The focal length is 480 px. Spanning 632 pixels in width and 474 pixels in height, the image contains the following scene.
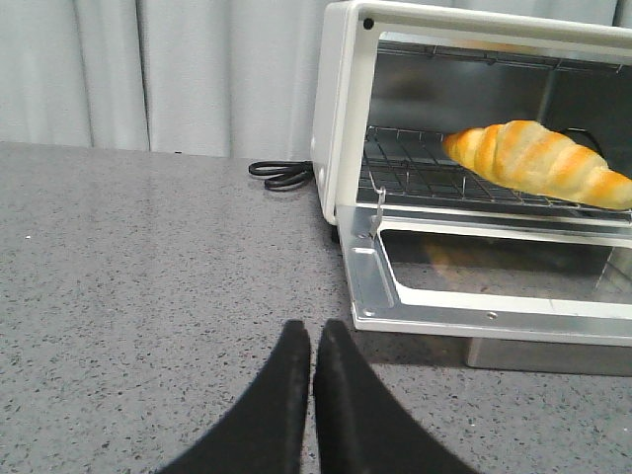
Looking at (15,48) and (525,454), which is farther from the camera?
(15,48)

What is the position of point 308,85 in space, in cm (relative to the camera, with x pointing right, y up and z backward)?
(-1.1, 16.9, -63.2)

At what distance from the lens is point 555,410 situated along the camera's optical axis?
0.891 feet

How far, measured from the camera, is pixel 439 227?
15.75 inches

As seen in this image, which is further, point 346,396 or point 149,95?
point 149,95

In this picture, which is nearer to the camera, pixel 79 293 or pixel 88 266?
pixel 79 293

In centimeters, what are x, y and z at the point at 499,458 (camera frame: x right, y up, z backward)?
(8.9, -11.8, -23.7)

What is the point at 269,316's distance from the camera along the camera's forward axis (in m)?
0.33

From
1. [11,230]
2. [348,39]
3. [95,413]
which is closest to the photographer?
[95,413]

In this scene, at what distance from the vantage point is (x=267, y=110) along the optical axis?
0.65 meters

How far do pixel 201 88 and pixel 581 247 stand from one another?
47.3cm

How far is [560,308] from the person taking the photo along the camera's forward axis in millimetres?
310

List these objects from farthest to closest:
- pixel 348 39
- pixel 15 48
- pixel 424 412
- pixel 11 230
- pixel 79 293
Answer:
pixel 15 48 > pixel 11 230 > pixel 348 39 > pixel 79 293 > pixel 424 412

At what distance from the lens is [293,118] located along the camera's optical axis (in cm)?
65.1

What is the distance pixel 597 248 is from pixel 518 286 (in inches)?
5.48

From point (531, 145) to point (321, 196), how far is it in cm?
17.8

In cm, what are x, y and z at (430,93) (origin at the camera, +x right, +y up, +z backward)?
(13.9, 14.9, -59.6)

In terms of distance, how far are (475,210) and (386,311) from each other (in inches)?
7.56

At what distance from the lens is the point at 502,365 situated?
0.974 ft

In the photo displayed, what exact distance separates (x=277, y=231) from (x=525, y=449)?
274 millimetres

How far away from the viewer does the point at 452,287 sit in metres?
0.38

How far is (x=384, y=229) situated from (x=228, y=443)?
0.33 metres

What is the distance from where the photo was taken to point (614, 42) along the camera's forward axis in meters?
0.37
